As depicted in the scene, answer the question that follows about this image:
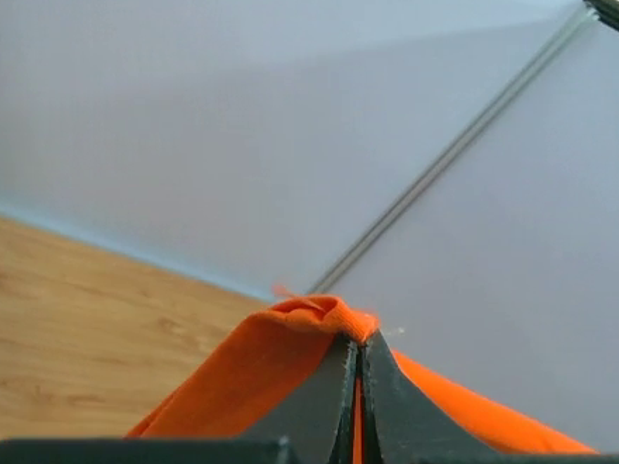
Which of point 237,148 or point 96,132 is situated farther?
point 237,148

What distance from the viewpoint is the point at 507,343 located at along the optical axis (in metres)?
1.015

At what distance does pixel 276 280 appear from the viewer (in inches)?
51.71

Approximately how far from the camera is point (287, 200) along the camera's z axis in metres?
1.165

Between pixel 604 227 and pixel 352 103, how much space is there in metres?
0.529

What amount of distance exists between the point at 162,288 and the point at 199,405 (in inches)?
37.25

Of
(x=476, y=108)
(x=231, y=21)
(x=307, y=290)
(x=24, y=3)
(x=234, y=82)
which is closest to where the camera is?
(x=24, y=3)

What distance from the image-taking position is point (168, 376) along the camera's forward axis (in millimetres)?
910

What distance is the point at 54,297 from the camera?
0.878 m

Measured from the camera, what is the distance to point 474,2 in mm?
1014

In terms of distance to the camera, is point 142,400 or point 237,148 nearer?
point 142,400

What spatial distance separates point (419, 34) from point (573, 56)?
363 millimetres

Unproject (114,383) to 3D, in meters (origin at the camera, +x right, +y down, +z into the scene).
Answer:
(-0.285, 0.223, 0.826)

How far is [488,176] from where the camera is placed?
116.1 cm

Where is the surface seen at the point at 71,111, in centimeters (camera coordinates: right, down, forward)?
(-36.9, -18.6, 89.7)

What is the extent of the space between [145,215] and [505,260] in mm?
706

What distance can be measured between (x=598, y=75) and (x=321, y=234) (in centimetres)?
67.3

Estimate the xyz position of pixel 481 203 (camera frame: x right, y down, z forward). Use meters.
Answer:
(0.369, -0.062, 1.151)

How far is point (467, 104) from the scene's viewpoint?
116.8 cm

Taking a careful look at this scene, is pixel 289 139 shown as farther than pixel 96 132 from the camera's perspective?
Yes

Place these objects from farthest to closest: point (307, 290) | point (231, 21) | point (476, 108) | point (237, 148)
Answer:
point (307, 290) → point (476, 108) → point (237, 148) → point (231, 21)

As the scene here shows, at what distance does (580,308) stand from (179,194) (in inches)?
30.46

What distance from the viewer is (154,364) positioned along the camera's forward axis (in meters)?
0.909
